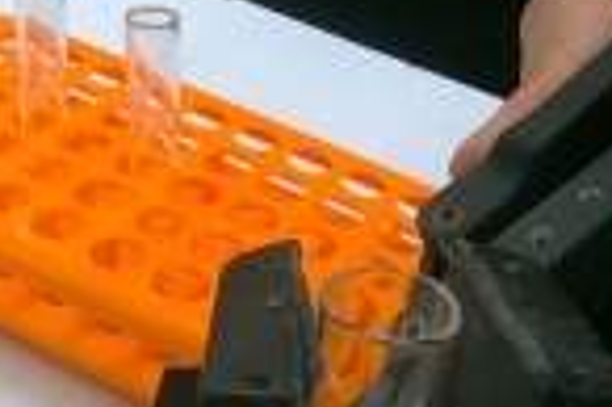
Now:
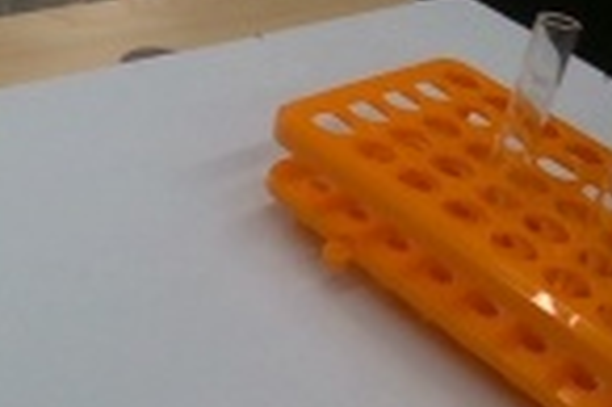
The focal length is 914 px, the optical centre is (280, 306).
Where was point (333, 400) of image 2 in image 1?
out of view
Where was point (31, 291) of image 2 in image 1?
out of view
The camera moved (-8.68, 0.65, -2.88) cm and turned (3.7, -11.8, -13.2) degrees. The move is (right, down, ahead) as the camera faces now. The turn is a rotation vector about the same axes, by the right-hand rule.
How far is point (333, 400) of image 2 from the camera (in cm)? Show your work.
In image 1: out of view, so can't triangulate
Estimated depth ≈ 31.5 cm
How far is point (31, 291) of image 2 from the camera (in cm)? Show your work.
In image 1: out of view, so can't triangulate
Estimated depth ≈ 32.5 cm
